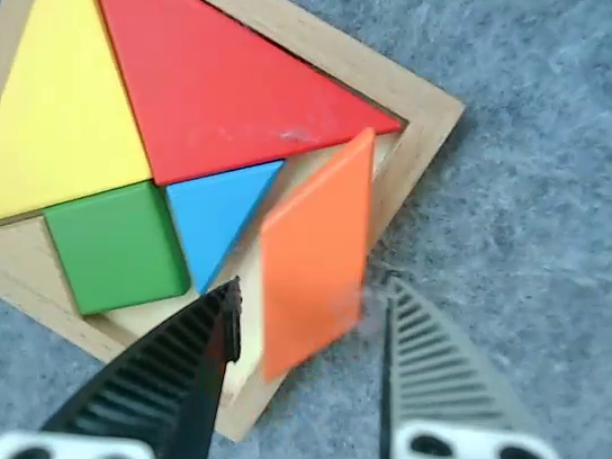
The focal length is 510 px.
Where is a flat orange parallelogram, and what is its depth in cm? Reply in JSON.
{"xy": [316, 248], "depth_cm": 11.9}
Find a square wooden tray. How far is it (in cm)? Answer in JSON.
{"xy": [426, 120], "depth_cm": 12.5}
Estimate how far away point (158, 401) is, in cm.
8.7
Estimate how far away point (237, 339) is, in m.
0.119
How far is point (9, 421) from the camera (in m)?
0.186
